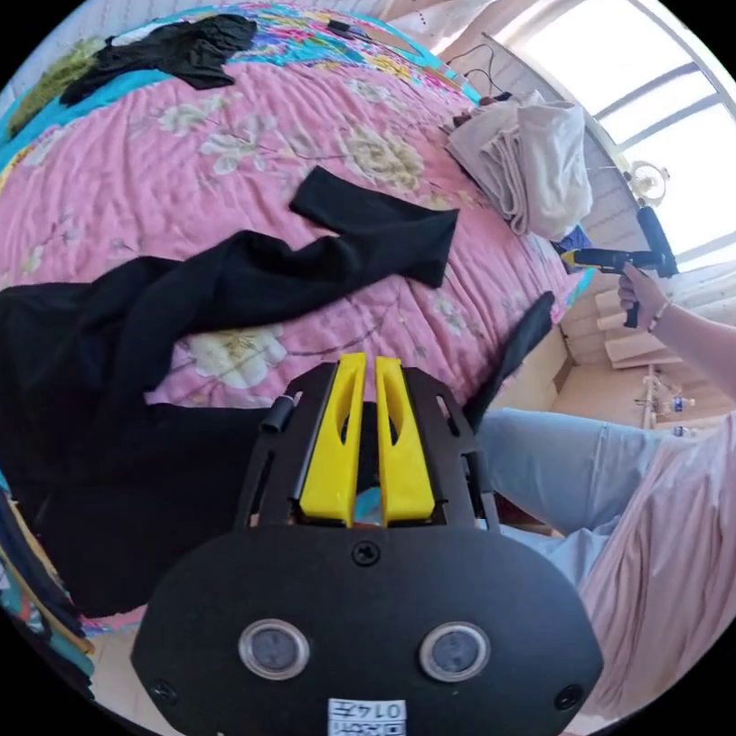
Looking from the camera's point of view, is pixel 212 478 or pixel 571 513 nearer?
pixel 212 478

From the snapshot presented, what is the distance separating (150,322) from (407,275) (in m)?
0.323

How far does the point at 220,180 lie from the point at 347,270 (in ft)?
0.742

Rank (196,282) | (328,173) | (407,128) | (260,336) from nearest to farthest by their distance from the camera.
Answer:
(196,282) < (260,336) < (328,173) < (407,128)

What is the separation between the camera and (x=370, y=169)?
1.208ft

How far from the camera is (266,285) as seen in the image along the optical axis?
25.8cm

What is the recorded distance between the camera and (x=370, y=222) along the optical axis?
0.335 meters

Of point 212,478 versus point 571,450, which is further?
point 571,450

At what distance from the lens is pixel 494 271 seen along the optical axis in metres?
0.437

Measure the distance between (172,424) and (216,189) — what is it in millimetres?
294

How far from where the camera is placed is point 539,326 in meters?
0.499

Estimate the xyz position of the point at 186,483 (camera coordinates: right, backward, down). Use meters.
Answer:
(-0.176, -0.198, 0.114)

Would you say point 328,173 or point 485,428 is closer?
point 328,173

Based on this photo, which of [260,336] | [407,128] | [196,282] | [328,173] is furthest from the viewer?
[407,128]

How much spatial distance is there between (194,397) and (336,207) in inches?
12.02

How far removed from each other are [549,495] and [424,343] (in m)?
0.361

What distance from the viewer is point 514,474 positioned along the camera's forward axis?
42.7 centimetres

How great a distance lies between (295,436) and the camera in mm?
80

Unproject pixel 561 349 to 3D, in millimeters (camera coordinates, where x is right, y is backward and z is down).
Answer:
(1499, -1618, -123)

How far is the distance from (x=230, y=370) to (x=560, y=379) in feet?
6.665

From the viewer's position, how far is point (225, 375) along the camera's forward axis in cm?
23.9

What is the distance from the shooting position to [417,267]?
360 millimetres

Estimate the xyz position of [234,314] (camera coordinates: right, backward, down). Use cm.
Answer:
(-13.8, -23.9, -5.4)
